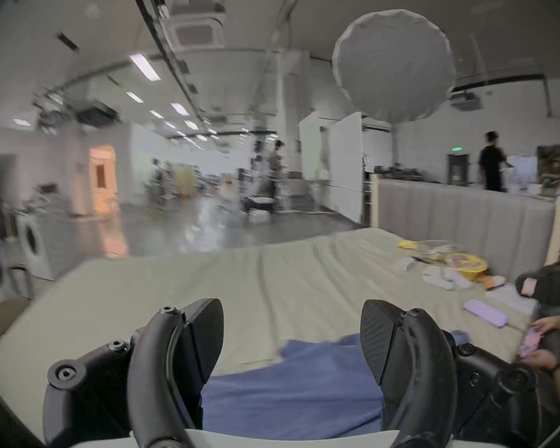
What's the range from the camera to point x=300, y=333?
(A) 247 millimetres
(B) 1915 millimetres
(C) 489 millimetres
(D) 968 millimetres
(C)
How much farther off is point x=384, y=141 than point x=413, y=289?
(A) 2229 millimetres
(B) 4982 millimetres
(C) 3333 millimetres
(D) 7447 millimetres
(D)
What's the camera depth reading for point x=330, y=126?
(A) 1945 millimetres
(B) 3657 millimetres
(B)
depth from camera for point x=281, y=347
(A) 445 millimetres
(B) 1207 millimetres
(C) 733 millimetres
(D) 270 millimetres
(A)
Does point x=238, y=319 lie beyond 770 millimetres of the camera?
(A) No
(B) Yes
(A)
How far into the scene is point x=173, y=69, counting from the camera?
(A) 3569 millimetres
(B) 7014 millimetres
(A)
